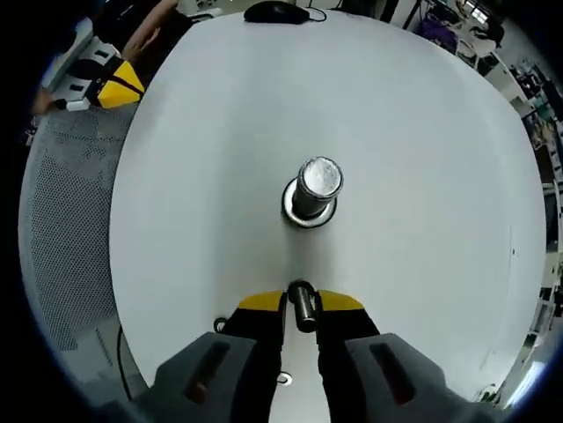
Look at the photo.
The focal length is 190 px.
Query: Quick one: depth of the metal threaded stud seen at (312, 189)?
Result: 72mm
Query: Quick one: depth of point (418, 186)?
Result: 142mm
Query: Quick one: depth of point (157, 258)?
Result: 130mm
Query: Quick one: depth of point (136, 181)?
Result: 140mm
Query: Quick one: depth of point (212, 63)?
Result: 166mm
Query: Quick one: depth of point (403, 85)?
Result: 163mm
